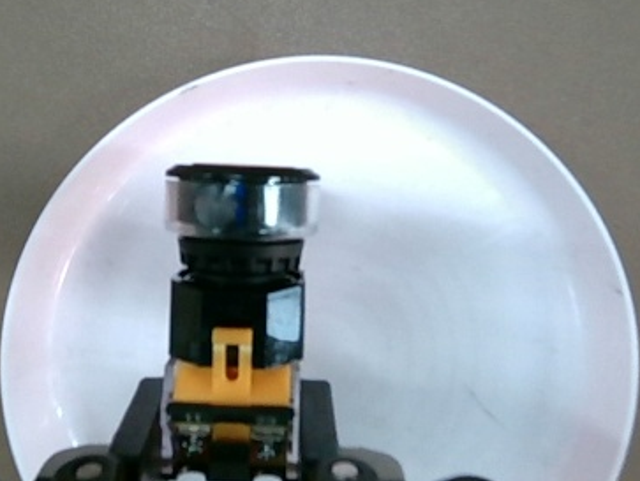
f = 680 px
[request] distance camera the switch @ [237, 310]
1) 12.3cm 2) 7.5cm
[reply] 1)
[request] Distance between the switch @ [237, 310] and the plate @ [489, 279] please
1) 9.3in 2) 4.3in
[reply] 2)
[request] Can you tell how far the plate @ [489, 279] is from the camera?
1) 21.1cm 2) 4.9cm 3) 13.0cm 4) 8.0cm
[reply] 1)
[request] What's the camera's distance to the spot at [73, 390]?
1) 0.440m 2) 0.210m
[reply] 2)
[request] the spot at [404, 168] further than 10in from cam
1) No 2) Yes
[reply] 1)
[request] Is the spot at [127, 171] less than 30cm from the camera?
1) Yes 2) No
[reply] 1)
